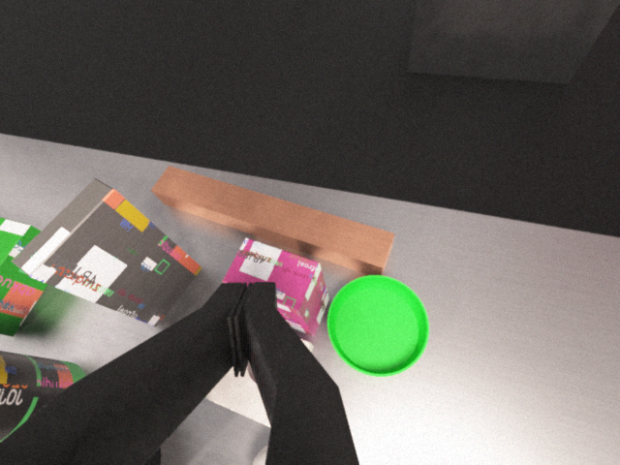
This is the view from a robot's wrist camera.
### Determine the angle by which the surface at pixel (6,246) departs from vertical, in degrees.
89

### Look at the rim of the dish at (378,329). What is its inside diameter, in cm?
7

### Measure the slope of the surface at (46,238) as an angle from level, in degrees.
0

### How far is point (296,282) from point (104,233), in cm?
11

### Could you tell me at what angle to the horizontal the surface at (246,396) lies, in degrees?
0

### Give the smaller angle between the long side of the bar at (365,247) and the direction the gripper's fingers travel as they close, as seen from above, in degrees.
24

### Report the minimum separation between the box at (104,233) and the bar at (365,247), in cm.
4

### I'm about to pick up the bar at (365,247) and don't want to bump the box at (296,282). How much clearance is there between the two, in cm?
3

